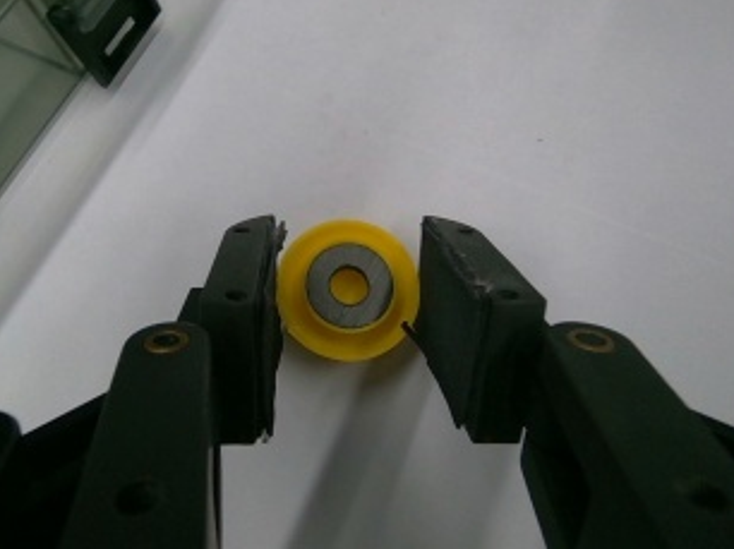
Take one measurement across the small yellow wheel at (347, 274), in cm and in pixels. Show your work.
True size ≈ 2.6 cm
Opposite edges: (347, 219), (347, 360)
Size in the image = 360 - 219 = 141 px
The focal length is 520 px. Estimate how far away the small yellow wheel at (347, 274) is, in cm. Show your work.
Depth = focal length · true size / size in the image = 520 · 2.6 / 141 = 9.6 cm
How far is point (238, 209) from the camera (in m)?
0.126
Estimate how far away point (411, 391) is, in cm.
11.0
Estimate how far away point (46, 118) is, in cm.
13.4
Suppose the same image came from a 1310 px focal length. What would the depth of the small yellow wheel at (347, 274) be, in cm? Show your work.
Depth = focal length · true size / size in the image = 1310 · 2.6 / 141 = 24.2 cm
